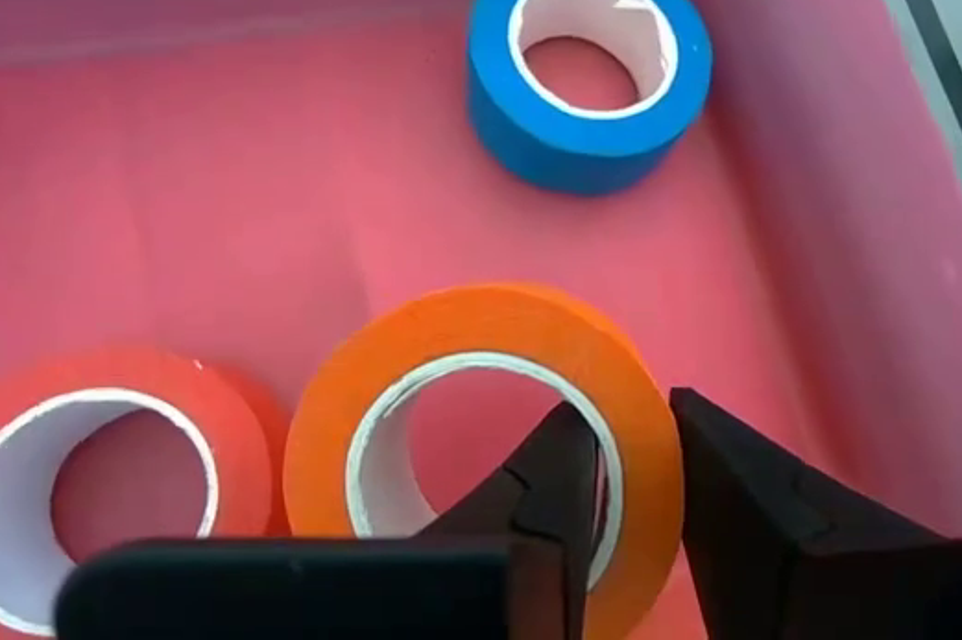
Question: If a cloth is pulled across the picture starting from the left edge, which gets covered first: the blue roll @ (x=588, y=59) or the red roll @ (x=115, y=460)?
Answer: the red roll

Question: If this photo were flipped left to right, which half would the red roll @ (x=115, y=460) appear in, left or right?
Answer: right

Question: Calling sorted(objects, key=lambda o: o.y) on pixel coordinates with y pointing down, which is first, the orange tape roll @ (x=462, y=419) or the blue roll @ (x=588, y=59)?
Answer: the blue roll

